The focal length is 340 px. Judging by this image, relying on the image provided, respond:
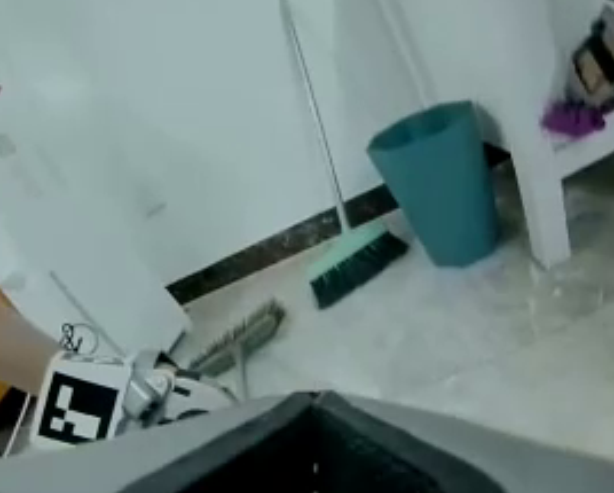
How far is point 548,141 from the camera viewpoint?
18.17 inches

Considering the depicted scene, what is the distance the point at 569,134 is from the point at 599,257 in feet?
0.824

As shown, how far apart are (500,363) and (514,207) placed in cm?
44.5

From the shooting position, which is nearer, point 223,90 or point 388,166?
point 388,166

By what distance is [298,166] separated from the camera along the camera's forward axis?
1000 millimetres

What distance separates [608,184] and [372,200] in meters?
0.632

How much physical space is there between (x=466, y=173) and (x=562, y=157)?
0.166 meters

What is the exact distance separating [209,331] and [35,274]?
1.621 feet

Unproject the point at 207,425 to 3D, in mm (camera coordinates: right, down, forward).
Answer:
(-27, 49, 89)

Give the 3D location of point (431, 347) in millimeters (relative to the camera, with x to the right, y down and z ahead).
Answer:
(214, 175, 570)

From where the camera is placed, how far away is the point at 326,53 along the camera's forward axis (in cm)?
84.8

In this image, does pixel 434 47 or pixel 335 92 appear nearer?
pixel 434 47

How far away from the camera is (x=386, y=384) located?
558 millimetres

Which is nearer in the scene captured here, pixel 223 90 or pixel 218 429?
pixel 218 429

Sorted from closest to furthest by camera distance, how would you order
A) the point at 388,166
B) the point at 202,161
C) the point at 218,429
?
the point at 218,429
the point at 388,166
the point at 202,161

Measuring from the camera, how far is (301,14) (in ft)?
2.631

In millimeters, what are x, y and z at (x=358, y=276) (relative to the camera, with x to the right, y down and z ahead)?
(123, 72, 822)

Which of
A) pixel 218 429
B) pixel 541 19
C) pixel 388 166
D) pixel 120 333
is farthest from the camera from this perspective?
pixel 120 333

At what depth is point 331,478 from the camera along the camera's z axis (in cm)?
9.9

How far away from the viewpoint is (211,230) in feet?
3.628

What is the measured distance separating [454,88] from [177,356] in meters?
1.000

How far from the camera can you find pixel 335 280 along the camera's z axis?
0.819 m

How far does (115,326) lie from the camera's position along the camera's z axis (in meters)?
0.868
